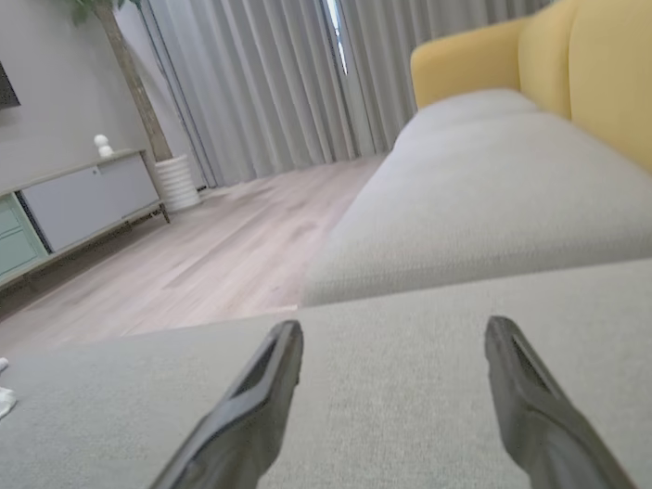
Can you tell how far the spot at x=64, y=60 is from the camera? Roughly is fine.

The spot at x=64, y=60 sits about 3.14 m away.

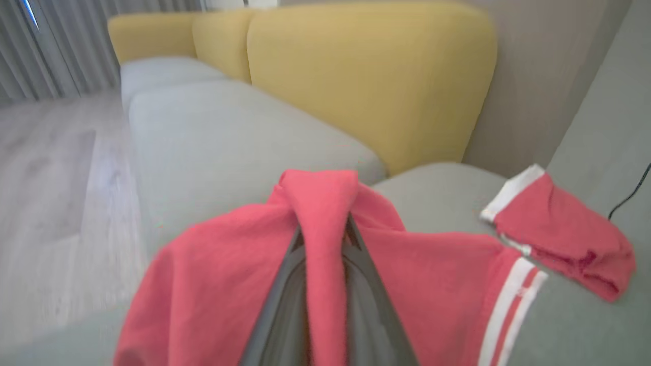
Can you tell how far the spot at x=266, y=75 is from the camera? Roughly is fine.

The spot at x=266, y=75 sits about 1.20 m away.

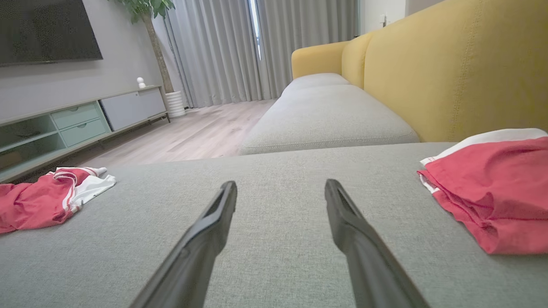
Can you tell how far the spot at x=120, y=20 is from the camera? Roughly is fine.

The spot at x=120, y=20 sits about 2.83 m away.

